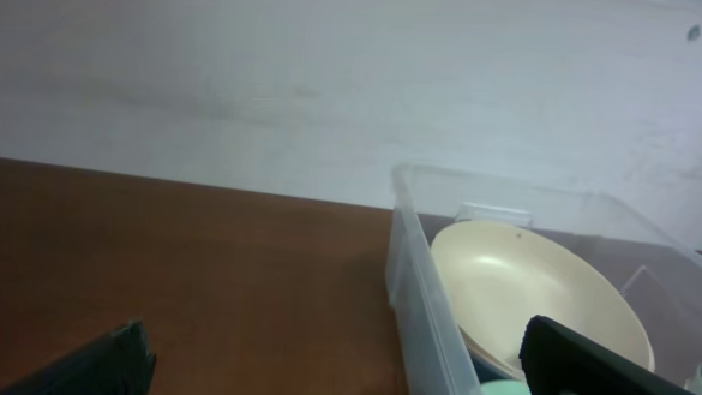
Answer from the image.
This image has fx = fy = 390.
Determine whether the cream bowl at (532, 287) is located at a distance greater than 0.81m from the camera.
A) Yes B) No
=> B
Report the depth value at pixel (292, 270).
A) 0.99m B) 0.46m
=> B
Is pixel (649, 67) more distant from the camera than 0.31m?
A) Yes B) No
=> A
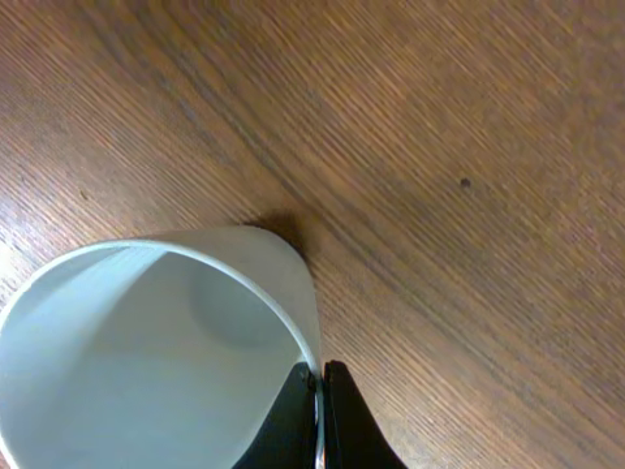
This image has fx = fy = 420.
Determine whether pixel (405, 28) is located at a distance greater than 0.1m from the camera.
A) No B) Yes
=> B
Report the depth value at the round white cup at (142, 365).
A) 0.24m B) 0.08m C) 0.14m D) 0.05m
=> C
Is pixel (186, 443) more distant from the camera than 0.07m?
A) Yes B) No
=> A
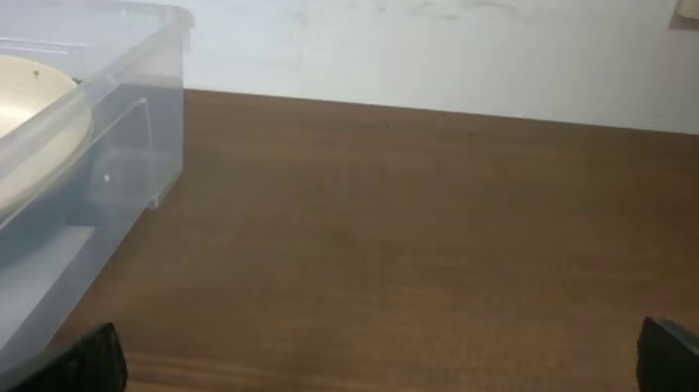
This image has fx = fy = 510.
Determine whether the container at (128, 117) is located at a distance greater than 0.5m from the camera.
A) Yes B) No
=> B
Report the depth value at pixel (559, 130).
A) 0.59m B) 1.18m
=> A
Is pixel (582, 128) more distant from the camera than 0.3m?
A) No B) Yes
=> B
